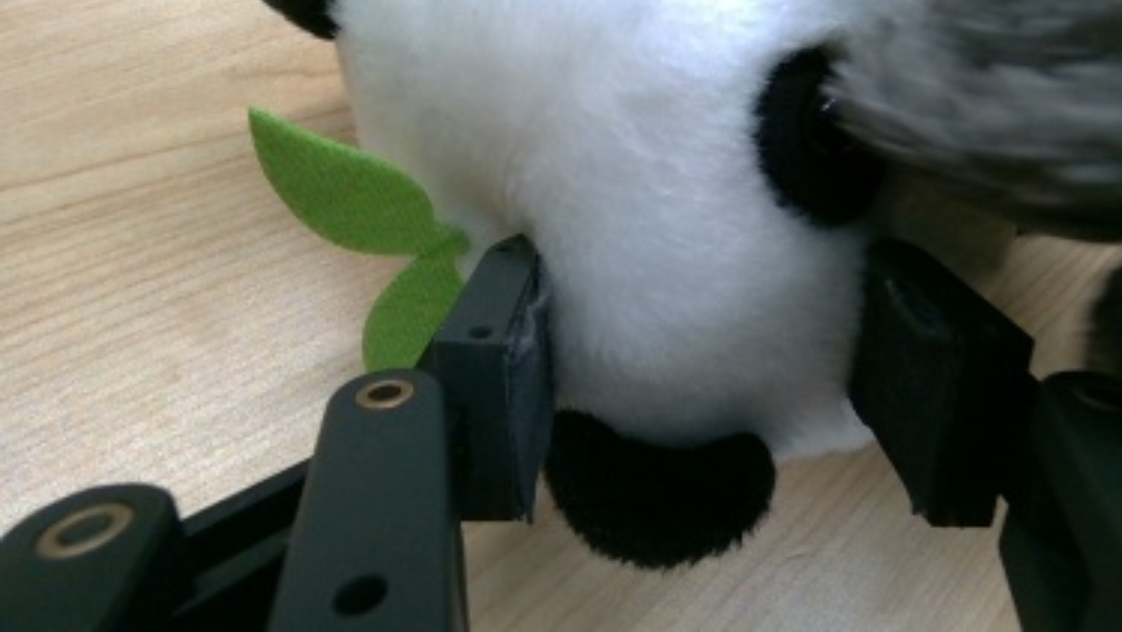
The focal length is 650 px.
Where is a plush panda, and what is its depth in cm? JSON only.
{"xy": [662, 40], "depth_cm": 8.1}
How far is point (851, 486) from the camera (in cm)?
16.5
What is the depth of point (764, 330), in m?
0.086
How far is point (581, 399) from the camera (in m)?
0.092
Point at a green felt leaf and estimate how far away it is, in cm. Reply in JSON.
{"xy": [417, 301], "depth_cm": 12.2}
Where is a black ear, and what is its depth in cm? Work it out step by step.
Location: (662, 504)
Opposite edges: (647, 568), (663, 449)
Size in pixels = sqrt((663 - 647)^2 + (568 - 449)^2) = 120 px
True size: about 1.5 cm
Distance from the camera = focal length * true size / size in pixels = 650 * 1.5 / 120 = 8.1 cm
